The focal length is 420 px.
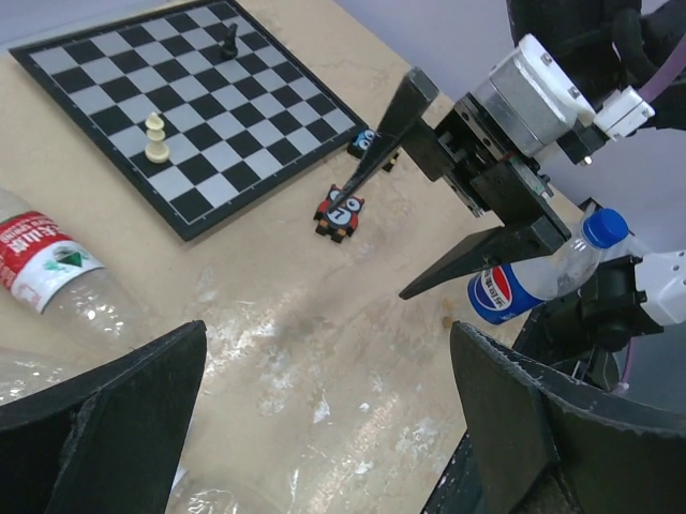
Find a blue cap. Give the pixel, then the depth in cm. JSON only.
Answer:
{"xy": [607, 227], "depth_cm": 33.4}

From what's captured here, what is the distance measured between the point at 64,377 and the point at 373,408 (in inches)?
11.27

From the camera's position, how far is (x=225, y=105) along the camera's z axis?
542mm

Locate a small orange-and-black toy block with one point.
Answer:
[340, 211]

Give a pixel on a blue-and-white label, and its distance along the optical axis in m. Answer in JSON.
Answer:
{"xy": [515, 284], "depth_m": 0.409}

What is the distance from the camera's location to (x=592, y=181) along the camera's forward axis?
27.82 inches

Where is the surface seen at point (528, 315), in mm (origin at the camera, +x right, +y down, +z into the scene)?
(248, 76, 576)

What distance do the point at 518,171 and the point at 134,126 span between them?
43.9 cm

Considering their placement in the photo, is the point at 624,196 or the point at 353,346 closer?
the point at 353,346

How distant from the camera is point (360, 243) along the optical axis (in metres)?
0.538

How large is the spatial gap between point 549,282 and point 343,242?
24.5cm

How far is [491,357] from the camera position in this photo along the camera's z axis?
0.349 ft

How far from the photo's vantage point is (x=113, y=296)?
37.0 cm

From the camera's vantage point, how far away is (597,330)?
0.461 meters

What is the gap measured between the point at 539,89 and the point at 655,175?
612mm

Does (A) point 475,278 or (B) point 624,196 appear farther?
(B) point 624,196

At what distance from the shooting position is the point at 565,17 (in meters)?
0.244

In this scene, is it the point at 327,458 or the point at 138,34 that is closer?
the point at 327,458

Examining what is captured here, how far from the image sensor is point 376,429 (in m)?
0.438

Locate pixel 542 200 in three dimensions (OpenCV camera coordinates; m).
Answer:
(0.111, -0.034, 0.239)

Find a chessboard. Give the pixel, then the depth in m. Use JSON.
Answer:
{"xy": [193, 107], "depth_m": 0.523}
